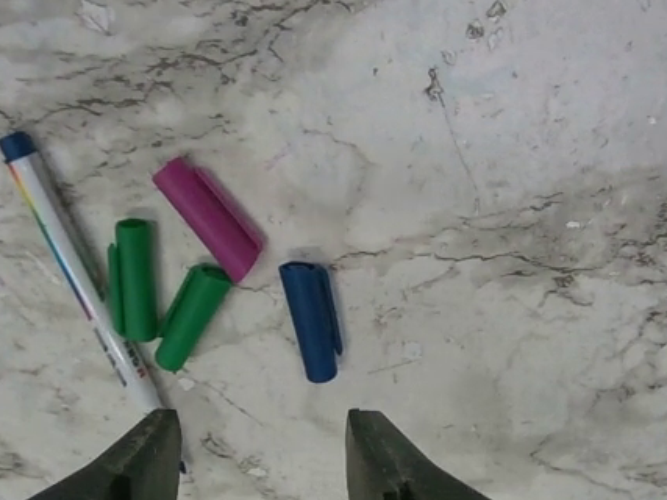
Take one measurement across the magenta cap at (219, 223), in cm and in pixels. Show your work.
Physical size ≈ 4.0 cm
Edges: (169, 161), (252, 264)
Size in pixels = √((252 − 169)² + (264 − 161)²) = 132 px
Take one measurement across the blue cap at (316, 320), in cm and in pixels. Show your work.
Physical size ≈ 4.1 cm
Edges: (301, 262), (331, 379)
Size in pixels = √((331 − 301)² + (379 − 262)²) = 121 px
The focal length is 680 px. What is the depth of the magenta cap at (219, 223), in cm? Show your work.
Distance = focal length × physical size ÷ size in pixels = 680 × 4.0 ÷ 132 = 20.6 cm
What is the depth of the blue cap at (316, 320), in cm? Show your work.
Distance = focal length × physical size ÷ size in pixels = 680 × 4.1 ÷ 121 = 23.0 cm
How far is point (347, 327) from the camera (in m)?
0.228
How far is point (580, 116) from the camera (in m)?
0.187
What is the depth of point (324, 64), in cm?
19.1
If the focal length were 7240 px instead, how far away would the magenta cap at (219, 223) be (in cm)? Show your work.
Distance = focal length × physical size ÷ size in pixels = 7240 × 4.0 ÷ 132 = 219.4 cm
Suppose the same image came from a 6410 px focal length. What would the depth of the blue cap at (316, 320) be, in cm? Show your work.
Distance = focal length × physical size ÷ size in pixels = 6410 × 4.1 ÷ 121 = 217.2 cm
